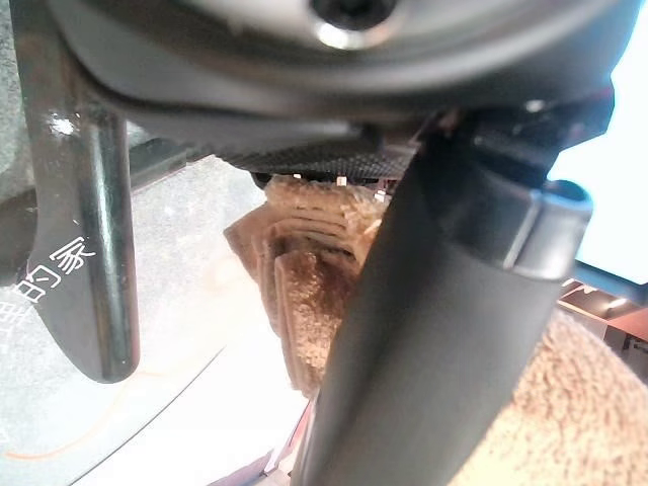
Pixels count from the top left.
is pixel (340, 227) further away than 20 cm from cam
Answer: No
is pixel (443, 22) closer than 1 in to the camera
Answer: No
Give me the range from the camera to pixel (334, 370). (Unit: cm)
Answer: 6.8 cm
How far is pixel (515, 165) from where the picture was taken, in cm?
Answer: 5.1 cm
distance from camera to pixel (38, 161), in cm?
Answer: 19.9 cm
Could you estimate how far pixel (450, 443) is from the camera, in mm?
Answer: 60 mm
